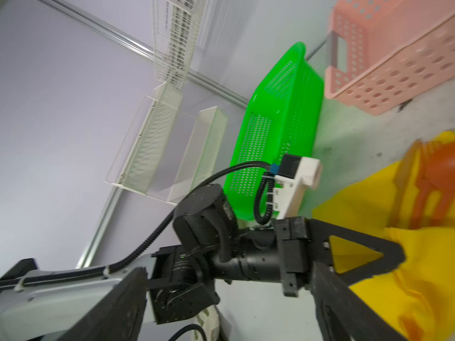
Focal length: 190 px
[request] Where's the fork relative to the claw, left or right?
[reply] Right
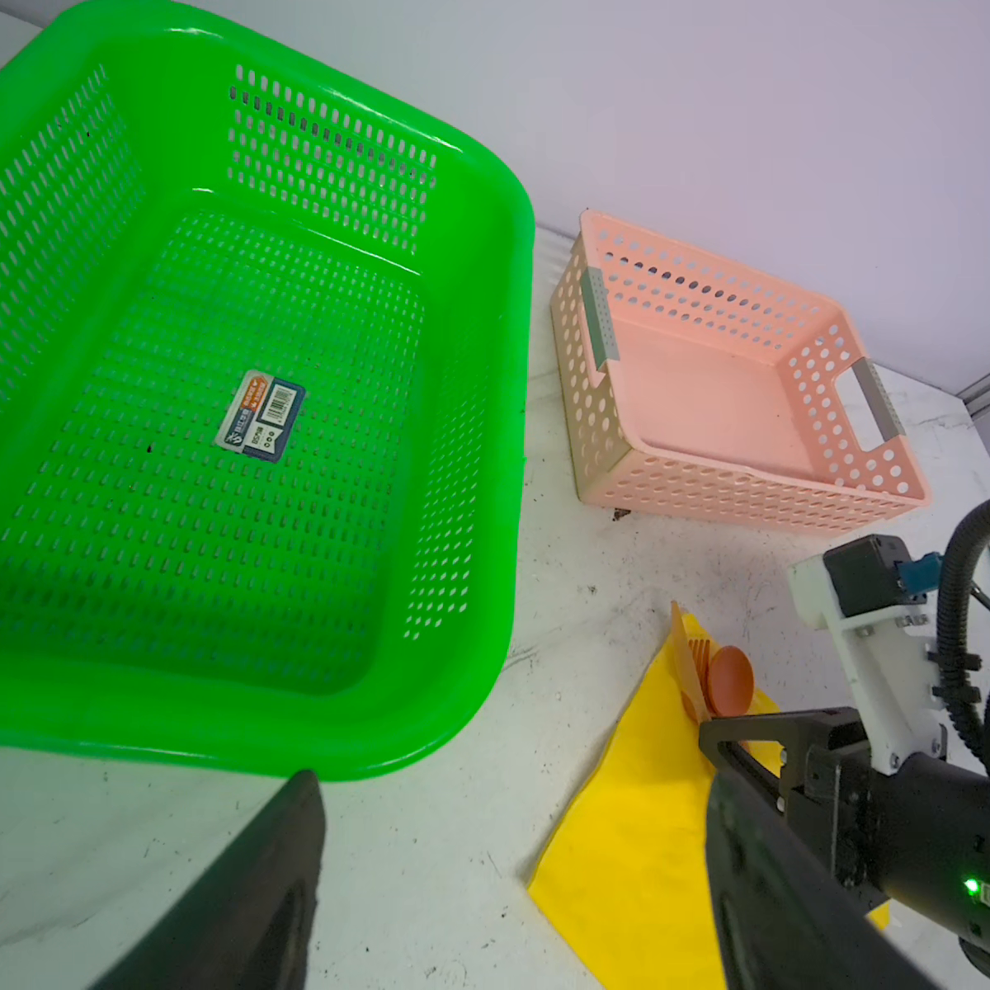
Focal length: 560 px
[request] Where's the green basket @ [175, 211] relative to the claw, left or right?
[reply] Left
